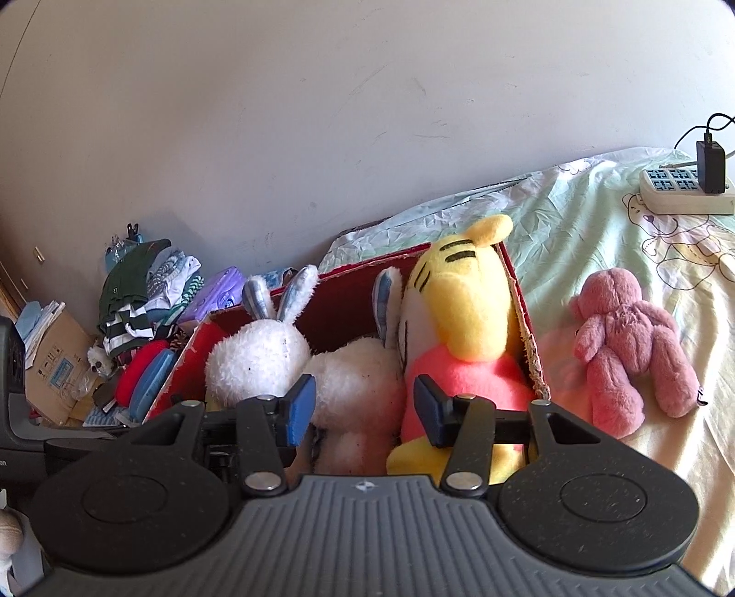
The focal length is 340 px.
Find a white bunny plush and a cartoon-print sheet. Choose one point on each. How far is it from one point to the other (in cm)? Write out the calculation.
White bunny plush: pixel (361, 388), depth ≈ 18.8 cm
Cartoon-print sheet: pixel (580, 216), depth ≈ 41.2 cm
Gap in the image plane ≈ 35.2 cm
Depth gap = 41.2 - 18.8 = 22.4 cm
Distance = √(gap in the image plane² + depth gap²) = √(35.2² + 22.4²) = 41.7 cm
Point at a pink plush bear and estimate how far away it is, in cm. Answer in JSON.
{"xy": [626, 336], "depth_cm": 20.8}
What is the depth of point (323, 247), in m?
0.773
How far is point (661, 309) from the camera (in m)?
0.211
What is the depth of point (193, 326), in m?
0.606
